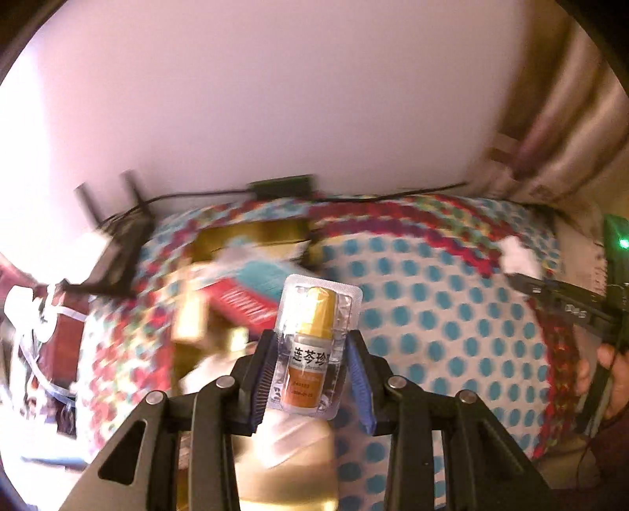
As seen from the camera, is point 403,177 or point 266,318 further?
point 403,177

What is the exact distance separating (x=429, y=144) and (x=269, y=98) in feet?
0.751

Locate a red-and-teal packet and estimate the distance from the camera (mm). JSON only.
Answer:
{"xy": [252, 291], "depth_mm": 214}

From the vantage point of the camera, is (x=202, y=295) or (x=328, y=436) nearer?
(x=328, y=436)

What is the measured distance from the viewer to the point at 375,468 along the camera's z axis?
17.9cm

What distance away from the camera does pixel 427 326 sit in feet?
0.821

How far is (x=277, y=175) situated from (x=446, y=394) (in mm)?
368

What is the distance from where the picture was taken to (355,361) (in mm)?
94

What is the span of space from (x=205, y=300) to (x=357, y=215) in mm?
231

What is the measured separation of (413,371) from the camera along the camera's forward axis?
0.228 meters

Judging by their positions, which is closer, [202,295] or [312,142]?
[202,295]

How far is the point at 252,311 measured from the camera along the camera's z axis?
8.13 inches

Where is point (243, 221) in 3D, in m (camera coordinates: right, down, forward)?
(-0.099, -0.074, 0.341)

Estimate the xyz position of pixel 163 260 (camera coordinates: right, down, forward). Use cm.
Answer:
(-22.4, -1.6, 32.0)

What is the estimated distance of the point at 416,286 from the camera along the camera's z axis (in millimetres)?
276

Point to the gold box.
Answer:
(252, 236)

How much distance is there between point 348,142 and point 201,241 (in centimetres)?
23.3

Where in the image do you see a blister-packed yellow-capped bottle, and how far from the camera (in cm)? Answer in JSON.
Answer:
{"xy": [313, 346], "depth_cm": 11.0}

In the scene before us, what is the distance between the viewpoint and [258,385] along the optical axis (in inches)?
3.01

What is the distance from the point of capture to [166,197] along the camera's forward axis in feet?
1.132
